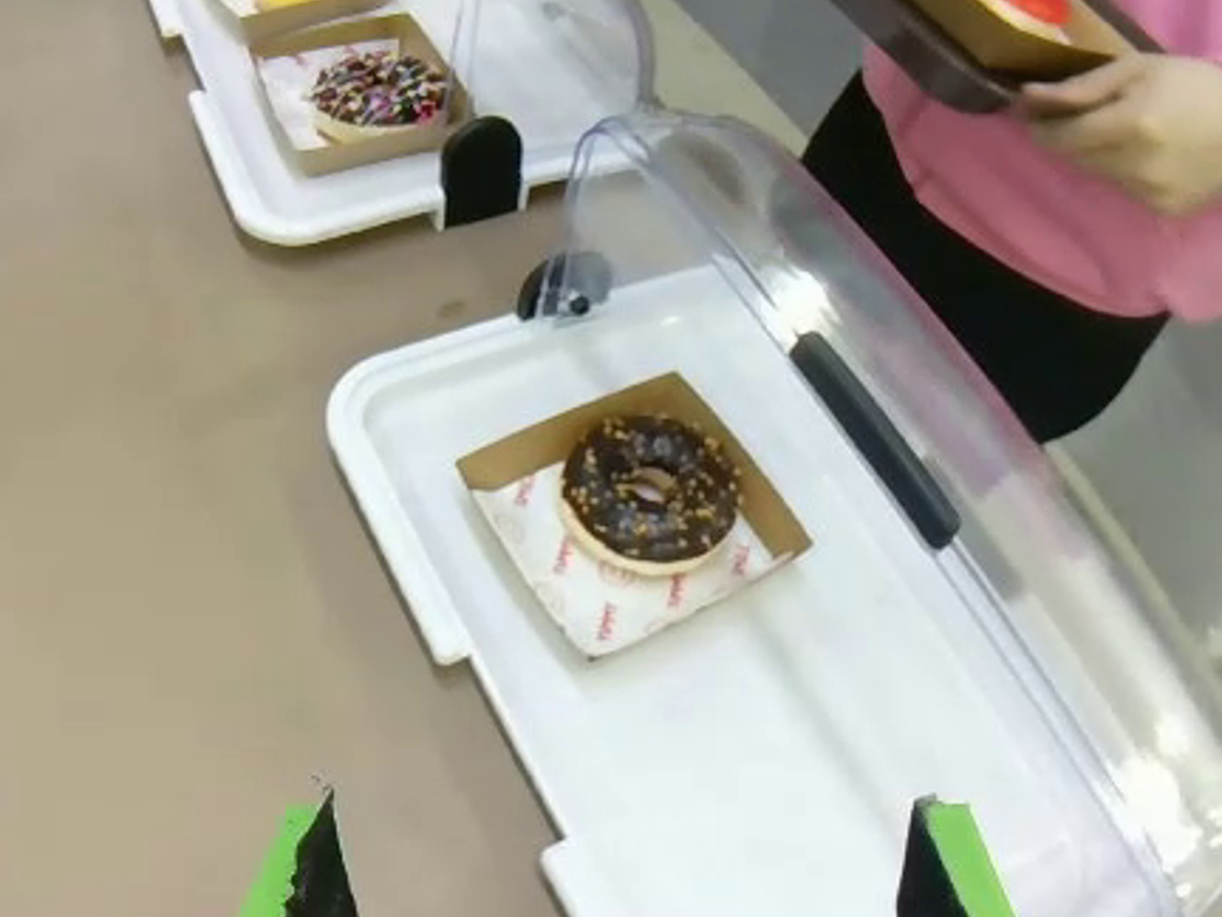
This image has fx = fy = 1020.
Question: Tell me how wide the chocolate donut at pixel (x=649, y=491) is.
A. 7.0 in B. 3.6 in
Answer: B.

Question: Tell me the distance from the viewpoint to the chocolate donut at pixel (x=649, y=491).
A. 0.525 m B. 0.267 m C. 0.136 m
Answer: A.

